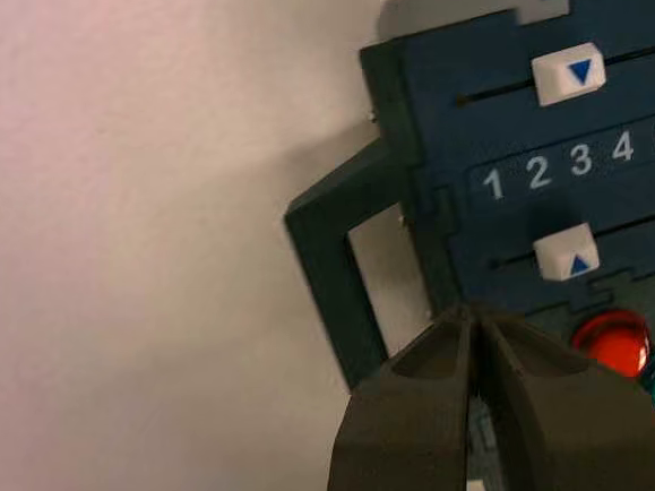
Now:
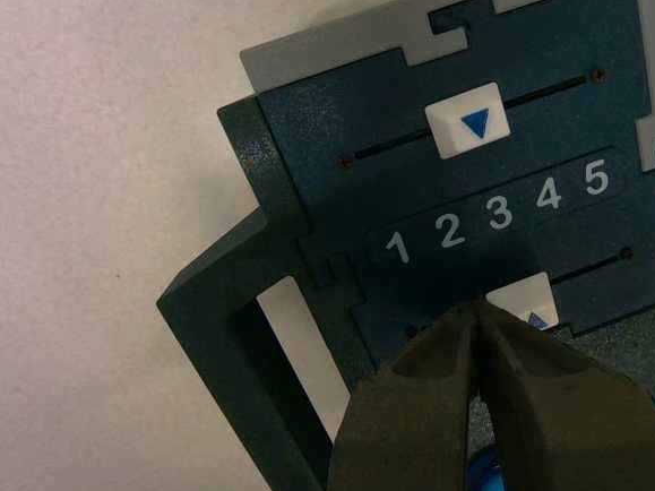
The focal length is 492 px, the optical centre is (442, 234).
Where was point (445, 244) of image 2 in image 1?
[532, 185]
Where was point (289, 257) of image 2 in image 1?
[401, 185]
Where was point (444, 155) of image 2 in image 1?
[544, 102]
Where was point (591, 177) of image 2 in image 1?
out of view
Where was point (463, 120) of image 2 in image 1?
[569, 67]
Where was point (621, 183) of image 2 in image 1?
out of view
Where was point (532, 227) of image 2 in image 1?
[606, 176]
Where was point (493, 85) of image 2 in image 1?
[591, 44]
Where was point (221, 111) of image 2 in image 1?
[362, 52]
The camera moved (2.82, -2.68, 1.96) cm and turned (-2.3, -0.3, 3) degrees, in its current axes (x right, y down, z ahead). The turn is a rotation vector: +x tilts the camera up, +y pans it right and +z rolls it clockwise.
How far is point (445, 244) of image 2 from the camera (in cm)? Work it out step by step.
In image 1: (532, 185)
Lens distortion: small
Without the rotation = (532, 185) rotated by (2.3, 0.3, -3) degrees = (532, 160)
Parallax in x = 532 − 445 = 87 px
Pixels from centre = 532 − 442 = 90 px
Depth = (focal length × move right − pixels from centre × move ahead) / parallax = (492 × 2.82 − 90 × 1.96) / 87 = (1387.44 − 176.4) / 87 = 1211.04 / 87 = 13.9 cm
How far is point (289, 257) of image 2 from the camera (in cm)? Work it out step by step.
In image 1: (401, 185)
Lens distortion: small
Without the rotation = (401, 185) rotated by (2.3, 0.3, -3) degrees = (400, 167)
Parallax in x = 400 − 289 = 111 px
Pixels from centre = 400 − 442 = -42 px
Depth = (focal length × move right − pixels from centre × move ahead) / parallax = (492 × 2.82 − (-42) × 1.96) / 111 = (1387.44 − (-82.32)) / 111 = 1469.76 / 111 = 13.2 cm
